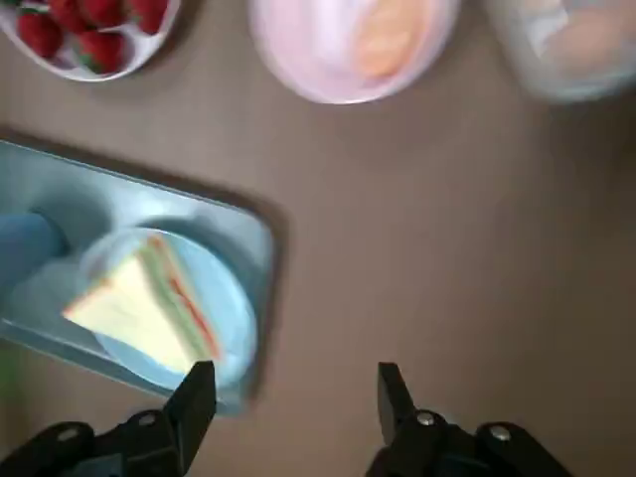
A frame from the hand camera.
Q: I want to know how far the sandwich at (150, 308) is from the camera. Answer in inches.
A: around 12.8 inches
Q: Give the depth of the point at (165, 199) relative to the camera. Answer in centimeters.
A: around 36.1 centimeters
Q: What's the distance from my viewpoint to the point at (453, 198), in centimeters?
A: around 30.7 centimeters
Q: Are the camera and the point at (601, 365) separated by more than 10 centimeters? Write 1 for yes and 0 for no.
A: 1
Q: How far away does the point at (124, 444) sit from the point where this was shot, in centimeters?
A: around 9.1 centimeters
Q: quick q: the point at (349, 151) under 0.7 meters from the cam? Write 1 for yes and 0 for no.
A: 1
